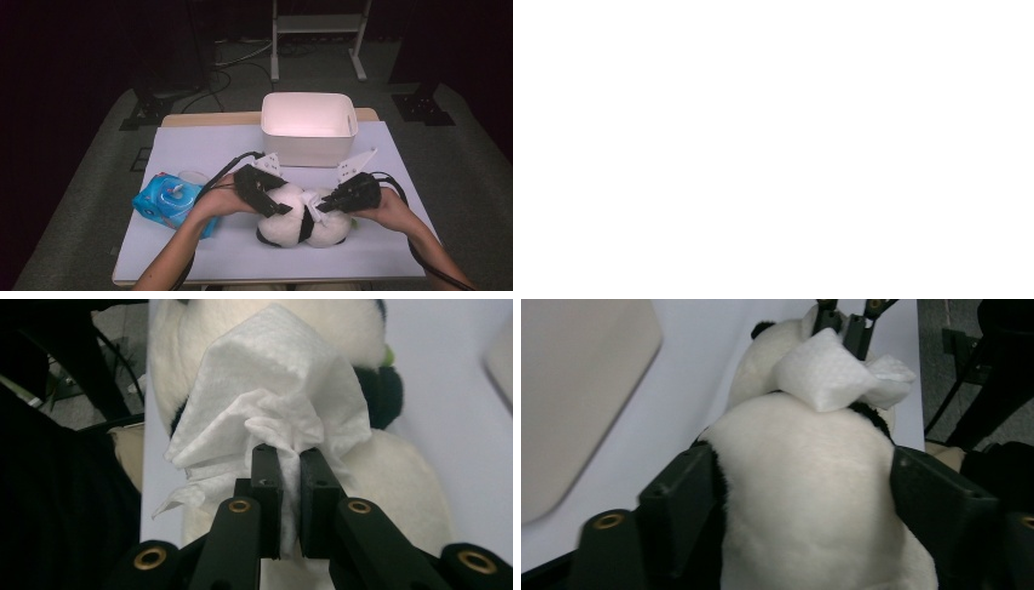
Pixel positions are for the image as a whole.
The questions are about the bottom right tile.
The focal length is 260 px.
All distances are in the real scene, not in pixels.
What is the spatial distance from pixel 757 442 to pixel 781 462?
15 millimetres

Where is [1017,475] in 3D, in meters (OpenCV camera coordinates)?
(0.312, 0.040, 0.339)

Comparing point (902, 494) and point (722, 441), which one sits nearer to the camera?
point (902, 494)

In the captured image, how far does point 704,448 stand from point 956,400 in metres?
1.356

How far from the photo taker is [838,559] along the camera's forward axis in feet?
0.337

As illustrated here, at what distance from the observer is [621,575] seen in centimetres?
4.7

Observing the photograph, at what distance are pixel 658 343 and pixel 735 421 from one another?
0.237 meters

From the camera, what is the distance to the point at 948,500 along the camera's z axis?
68 millimetres

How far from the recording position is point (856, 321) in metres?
0.142

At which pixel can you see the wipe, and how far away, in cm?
(829, 372), 12.2 cm

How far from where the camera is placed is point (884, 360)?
149mm

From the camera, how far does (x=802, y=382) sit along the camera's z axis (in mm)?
125

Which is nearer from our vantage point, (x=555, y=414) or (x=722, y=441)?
(x=722, y=441)

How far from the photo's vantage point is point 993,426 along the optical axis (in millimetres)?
480

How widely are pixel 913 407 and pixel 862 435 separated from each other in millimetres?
201

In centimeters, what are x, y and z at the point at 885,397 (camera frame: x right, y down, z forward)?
(5.7, -2.5, 13.9)

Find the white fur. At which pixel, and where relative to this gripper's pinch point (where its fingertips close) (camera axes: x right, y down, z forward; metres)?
(811,540), offset (0.004, 0.030, -0.011)

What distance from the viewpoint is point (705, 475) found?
0.292 ft

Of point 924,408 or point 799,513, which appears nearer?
point 799,513
